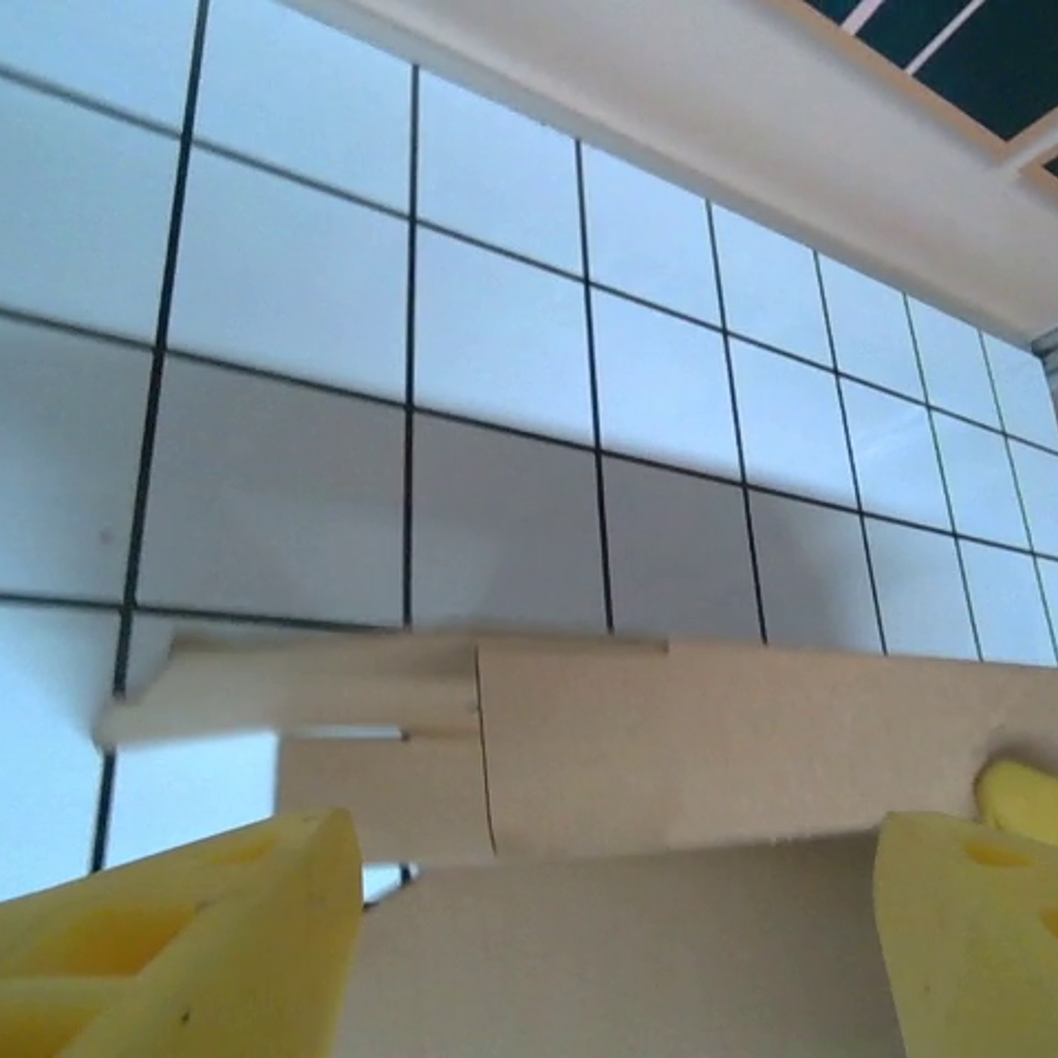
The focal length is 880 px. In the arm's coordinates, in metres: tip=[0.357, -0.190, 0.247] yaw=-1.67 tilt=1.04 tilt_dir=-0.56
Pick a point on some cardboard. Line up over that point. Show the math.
Cardboard: at (785, 739)
Where the gripper would land: (156, 894)
Gap right in the image ≈ 0.109 m
Gap up in the image ≈ 0.036 m
Image right, in the arm's axes = (cos(yaw), sin(yaw)) = (cos(-1.67), sin(-1.67)) = (-0.099, -0.995)
Image up, in the arm's axes = (-sin(yaw), cos(yaw)) = (0.995, -0.099)
Move = gap right × image right + gap up × image up = 0.109 × (-0.099, -0.995) + 0.036 × (0.995, -0.099) = (0.025, -0.112) m
New position = tip + move = (0.357, -0.190) + (0.025, -0.112) = (0.382, -0.302) m
Length of the move = √(0.025² + (-0.112)²) = 0.115 m
Already lined up (within 0.02 m)? 0.115 ≥ 0.02, so no
